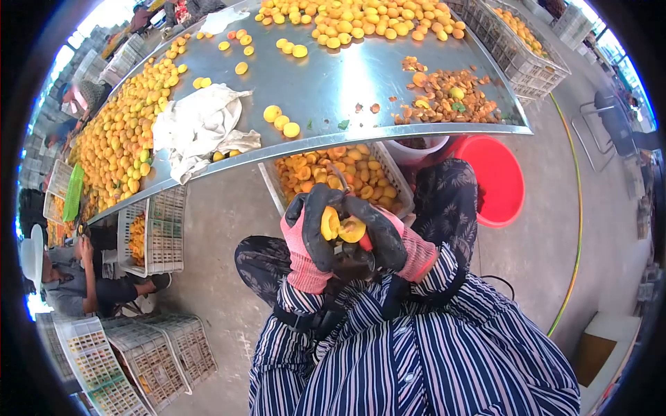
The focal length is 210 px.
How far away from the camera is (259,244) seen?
457 mm

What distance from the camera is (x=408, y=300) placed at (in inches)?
13.46

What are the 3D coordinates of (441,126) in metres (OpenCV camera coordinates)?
(0.217, -0.195, 0.405)

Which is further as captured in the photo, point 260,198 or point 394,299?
point 260,198

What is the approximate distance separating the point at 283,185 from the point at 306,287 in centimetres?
53.2

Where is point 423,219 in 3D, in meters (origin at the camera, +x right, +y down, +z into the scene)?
(0.178, 0.009, 0.446)

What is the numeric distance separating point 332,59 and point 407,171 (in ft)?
1.623

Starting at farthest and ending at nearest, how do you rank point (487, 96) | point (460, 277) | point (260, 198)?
point (260, 198)
point (487, 96)
point (460, 277)

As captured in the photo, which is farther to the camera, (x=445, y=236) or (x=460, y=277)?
(x=445, y=236)

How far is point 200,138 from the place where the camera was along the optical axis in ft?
1.437

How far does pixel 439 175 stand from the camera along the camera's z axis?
421mm

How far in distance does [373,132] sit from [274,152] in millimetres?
217

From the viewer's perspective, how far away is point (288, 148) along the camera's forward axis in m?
0.428

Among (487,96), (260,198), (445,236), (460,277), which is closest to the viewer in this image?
(460,277)

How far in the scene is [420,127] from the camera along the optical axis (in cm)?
41.2

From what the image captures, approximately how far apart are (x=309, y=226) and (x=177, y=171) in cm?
42.2

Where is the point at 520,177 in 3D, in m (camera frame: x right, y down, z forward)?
(0.623, -0.132, 0.547)

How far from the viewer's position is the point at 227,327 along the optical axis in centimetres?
83.3

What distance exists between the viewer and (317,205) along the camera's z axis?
0.847 ft

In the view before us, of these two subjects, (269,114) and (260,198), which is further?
(260,198)

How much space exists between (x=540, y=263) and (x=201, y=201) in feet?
6.107

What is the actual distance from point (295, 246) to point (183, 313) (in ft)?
3.605

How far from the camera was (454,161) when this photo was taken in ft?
1.313
